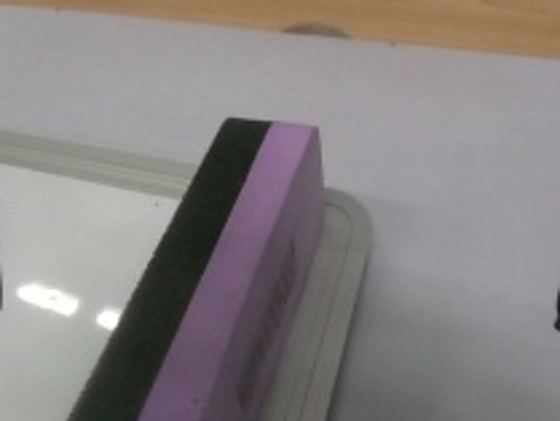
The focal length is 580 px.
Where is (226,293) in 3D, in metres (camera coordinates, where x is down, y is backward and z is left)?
(0.020, -0.141, 0.013)

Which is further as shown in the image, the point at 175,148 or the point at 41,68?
the point at 41,68

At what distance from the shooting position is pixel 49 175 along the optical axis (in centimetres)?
23.5

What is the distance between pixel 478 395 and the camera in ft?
0.591

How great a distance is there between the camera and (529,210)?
220mm

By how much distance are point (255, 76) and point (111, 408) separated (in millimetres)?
191

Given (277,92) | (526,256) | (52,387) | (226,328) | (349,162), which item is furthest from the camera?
(277,92)

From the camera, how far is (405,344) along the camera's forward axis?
0.626 ft

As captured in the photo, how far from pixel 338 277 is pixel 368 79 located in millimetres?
118

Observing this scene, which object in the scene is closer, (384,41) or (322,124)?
(322,124)

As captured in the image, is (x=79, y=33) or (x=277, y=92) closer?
(x=277, y=92)

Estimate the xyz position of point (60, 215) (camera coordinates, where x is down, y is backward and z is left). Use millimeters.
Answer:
(2, -222, 87)

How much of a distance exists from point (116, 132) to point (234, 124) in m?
0.105

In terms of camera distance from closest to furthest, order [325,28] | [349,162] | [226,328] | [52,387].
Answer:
[226,328], [52,387], [349,162], [325,28]

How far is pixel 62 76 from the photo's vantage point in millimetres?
293

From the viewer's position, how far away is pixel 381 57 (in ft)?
0.931

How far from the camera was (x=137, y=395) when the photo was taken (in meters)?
0.127

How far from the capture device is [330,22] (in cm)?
33.3

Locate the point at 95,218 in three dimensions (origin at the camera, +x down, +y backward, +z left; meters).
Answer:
(0.003, -0.220, 0.072)

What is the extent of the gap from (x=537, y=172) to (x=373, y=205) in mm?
63

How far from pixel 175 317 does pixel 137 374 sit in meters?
0.016

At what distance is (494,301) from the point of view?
198mm

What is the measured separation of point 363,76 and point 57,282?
16.5cm
